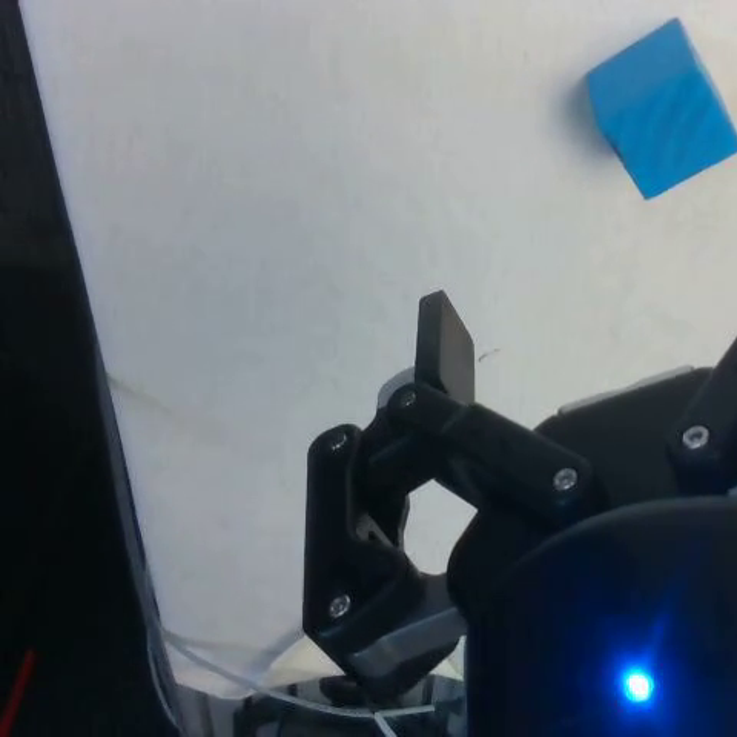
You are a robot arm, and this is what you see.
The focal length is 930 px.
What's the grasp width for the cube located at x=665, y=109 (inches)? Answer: 2.0 inches, roughly.
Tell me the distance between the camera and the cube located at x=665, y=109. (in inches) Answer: The cube located at x=665, y=109 sits about 16.1 inches away.
